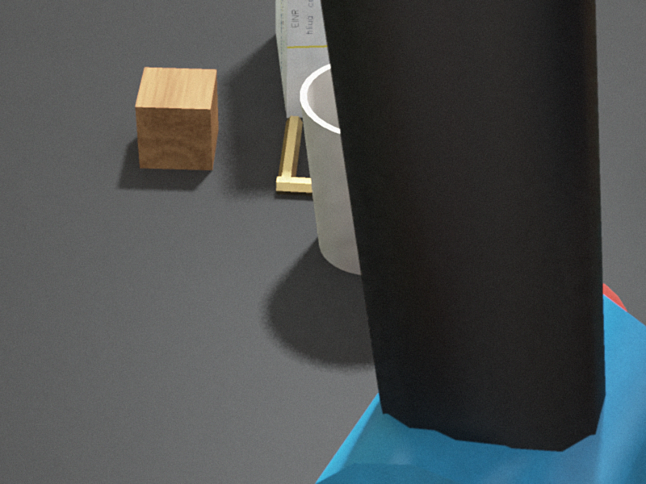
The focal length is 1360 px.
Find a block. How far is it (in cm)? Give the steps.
Location: (177, 118)
Edge pixels: (175, 169), (178, 69)
Apparent size = √((178 − 175)² + (169 − 69)²) = 100 px
Actual size ≈ 5.5 cm
Distance = focal length × actual size ÷ apparent size = 1360 × 5.5 ÷ 100 = 74.8 cm
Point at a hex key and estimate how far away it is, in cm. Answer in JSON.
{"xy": [291, 162], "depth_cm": 72.5}
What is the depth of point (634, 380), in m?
0.389
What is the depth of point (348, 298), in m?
0.653
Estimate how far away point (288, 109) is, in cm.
76.8
